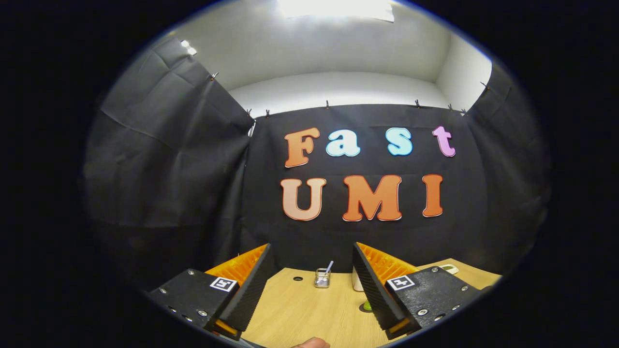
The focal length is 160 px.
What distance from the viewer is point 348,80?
158.8 cm

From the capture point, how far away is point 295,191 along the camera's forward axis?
3.208 feet

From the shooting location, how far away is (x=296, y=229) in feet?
2.969

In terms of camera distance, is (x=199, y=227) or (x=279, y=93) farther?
(x=279, y=93)

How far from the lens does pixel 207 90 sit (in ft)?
2.033

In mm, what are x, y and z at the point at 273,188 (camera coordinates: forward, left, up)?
(1024, 273, -65)

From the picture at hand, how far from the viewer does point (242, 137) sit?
1.063m

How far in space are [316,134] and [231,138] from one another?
1.953 feet

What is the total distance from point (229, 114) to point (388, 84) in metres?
1.836

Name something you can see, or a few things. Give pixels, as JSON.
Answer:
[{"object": "small clear glass cup", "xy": [321, 278]}, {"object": "bright light panel", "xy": [336, 9]}, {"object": "small square black-and-white marker", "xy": [223, 283]}, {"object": "person", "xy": [312, 343]}, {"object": "light wooden table", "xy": [309, 309]}]

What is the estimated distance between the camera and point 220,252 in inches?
29.62

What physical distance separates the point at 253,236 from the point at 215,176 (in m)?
0.515

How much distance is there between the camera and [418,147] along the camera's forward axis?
87.4 cm

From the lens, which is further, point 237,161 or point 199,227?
point 237,161

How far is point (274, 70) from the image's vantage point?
1.588 m

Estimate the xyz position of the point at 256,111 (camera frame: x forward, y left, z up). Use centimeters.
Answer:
(167.8, 71.2, 96.7)

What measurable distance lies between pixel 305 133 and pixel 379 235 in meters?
0.907

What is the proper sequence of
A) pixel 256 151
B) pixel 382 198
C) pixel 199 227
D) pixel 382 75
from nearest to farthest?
1. pixel 199 227
2. pixel 382 198
3. pixel 256 151
4. pixel 382 75
